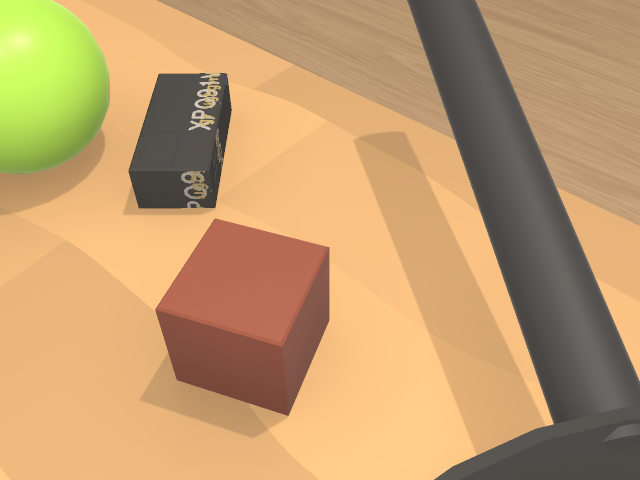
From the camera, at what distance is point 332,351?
21.4cm

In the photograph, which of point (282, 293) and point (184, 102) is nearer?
point (282, 293)

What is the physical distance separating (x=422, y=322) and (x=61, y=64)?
0.509 ft

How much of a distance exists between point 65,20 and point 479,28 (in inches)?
5.85

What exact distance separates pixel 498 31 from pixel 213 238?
76.84 inches

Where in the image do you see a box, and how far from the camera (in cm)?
(182,142), 25.5 cm

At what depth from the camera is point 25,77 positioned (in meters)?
0.23

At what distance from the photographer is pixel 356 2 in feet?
6.88

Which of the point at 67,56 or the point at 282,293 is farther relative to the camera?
the point at 67,56

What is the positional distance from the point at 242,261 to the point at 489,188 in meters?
0.07

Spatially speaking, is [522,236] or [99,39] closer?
[522,236]

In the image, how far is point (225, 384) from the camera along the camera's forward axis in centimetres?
19.7

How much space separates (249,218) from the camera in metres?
0.26

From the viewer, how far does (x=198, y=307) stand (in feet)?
0.59

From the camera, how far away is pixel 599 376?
153 mm

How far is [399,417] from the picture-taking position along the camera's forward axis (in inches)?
7.78

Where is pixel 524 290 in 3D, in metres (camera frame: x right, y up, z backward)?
(0.052, -0.013, -0.172)

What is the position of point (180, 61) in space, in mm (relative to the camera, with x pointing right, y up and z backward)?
(-69, 88, -332)
